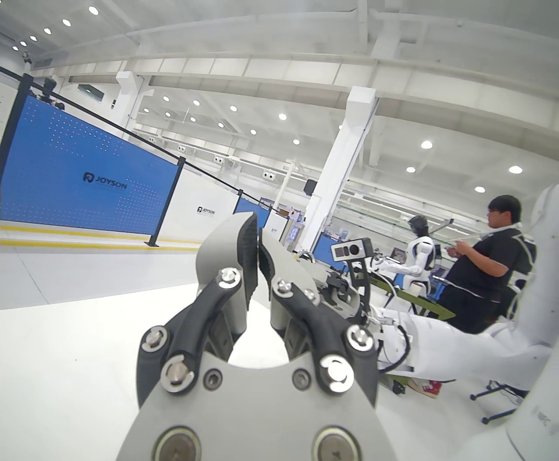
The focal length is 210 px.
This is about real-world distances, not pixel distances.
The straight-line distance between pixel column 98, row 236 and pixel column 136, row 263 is 0.53m.
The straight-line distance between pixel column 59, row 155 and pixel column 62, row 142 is 0.10m.
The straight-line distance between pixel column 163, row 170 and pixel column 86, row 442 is 2.55m.
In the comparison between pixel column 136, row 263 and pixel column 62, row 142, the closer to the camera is pixel column 62, row 142.
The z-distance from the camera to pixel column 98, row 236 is 2.04m.
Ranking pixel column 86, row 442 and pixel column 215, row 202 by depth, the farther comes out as pixel column 215, row 202.
